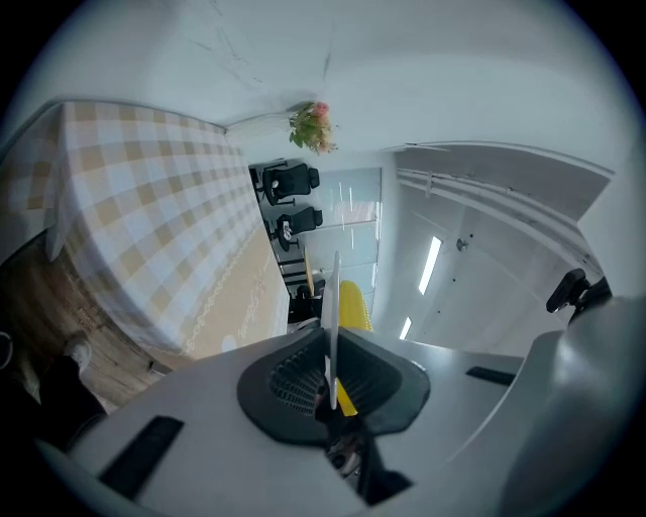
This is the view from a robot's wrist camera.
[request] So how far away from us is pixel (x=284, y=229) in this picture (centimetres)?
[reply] 242.1cm
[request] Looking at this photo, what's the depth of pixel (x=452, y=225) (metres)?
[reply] 2.312m
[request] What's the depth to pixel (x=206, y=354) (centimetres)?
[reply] 21.3cm
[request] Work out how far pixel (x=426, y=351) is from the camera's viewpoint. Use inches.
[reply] 2.5in
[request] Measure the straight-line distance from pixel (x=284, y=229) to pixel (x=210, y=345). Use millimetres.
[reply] 2314mm
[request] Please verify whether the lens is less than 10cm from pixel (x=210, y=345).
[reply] no
